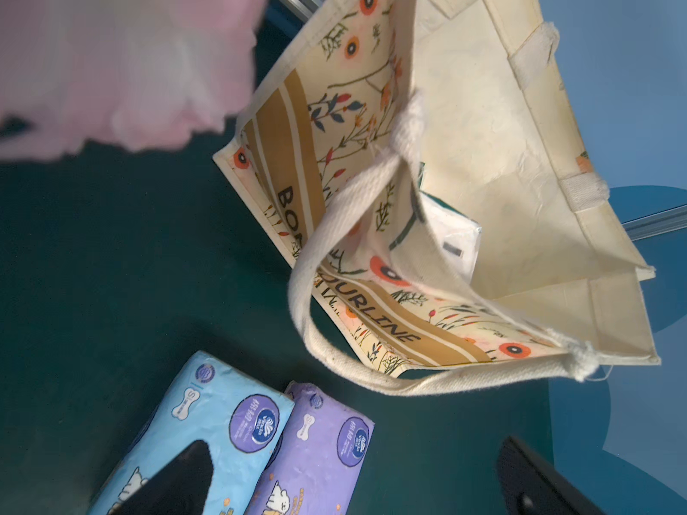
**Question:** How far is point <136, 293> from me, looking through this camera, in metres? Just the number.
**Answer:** 0.279

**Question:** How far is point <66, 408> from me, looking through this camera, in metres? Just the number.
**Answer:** 0.238

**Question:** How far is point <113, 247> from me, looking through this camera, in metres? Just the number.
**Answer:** 0.277

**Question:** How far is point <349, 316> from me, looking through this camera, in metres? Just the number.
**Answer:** 0.394

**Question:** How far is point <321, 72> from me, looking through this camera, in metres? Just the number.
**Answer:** 0.208

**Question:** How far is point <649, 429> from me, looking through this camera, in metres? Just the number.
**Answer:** 0.523

